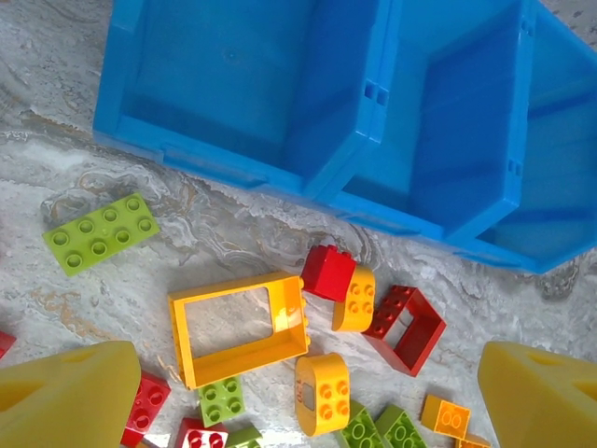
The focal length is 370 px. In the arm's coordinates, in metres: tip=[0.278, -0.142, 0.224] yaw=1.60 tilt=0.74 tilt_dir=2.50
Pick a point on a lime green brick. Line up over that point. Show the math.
Lime green brick: at (220, 399)
Where the gripper would land: (179, 302)
Error right in the picture ≈ 0.035 m
Error up in the picture ≈ -0.073 m
Picture right, in the arm's axes = (cos(yaw), sin(yaw)) = (cos(1.60), sin(1.60)) = (-0.029, 1.000)
Picture up, in the arm's axes = (-sin(yaw), cos(yaw)) = (-1.000, -0.029)
Move = error right · picture right + error up · picture up = 0.035 · (-0.029, 1.000) + (-0.073) · (-1.000, -0.029) = (0.072, 0.037) m
Goal = tip + move = (0.278, -0.142) + (0.072, 0.037) = (0.350, -0.105) m
Length of the move = √(0.072² + 0.037²) = 0.081 m
Lined up before moving (within 0.02 m)? 0.081 ≥ 0.02, so no
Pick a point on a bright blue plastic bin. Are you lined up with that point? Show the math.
Bright blue plastic bin: at (257, 95)
Where the gripper would land: (179, 302)
Error right in the picture ≈ 0.065 m
Error up in the picture ≈ 0.172 m
Picture right, in the arm's axes = (cos(yaw), sin(yaw)) = (cos(1.60), sin(1.60)) = (-0.029, 1.000)
Picture up, in the arm's axes = (-sin(yaw), cos(yaw)) = (-1.000, -0.029)
Move = error right · picture right + error up · picture up = 0.065 · (-0.029, 1.000) + 0.172 · (-1.000, -0.029) = (-0.174, 0.060) m
Goal = tip + move = (0.278, -0.142) + (-0.174, 0.060) = (0.104, -0.082) m
Length of the move = √((-0.174)² + 0.060²) = 0.184 m
Lined up (within 0.02 m)? 0.184 ≥ 0.02, so no
